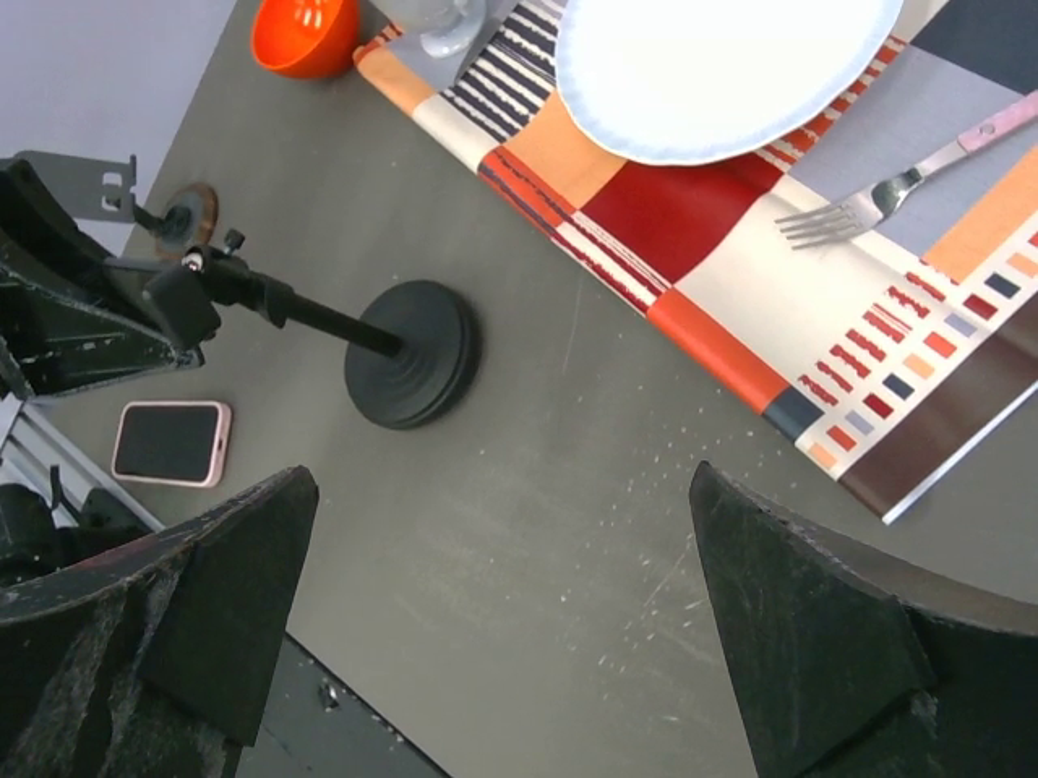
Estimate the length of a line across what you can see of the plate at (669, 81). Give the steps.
Physical span ≈ 18.0 cm
Opposite edges: (558, 82), (852, 82)
Apparent span = 852 - 558 = 294 px
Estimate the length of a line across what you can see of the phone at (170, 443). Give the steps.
Physical span ≈ 7.5 cm
Opposite edges: (167, 483), (175, 402)
Apparent span = √((175 - 167)² + (483 - 402)²) = 81 px
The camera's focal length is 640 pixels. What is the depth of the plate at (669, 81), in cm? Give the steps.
Distance = focal length × physical span / apparent span = 640 × 18.0 / 294 = 39.2 cm
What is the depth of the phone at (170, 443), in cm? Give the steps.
Distance = focal length × physical span / apparent span = 640 × 7.5 / 81 = 59.3 cm
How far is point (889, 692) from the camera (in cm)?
7.3
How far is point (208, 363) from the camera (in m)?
0.599
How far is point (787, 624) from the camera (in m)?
0.099
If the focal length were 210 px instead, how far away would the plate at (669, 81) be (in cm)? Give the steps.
Distance = focal length × physical span / apparent span = 210 × 18.0 / 294 = 12.9 cm
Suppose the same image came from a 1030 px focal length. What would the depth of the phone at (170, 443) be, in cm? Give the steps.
Distance = focal length × physical span / apparent span = 1030 × 7.5 / 81 = 95.4 cm
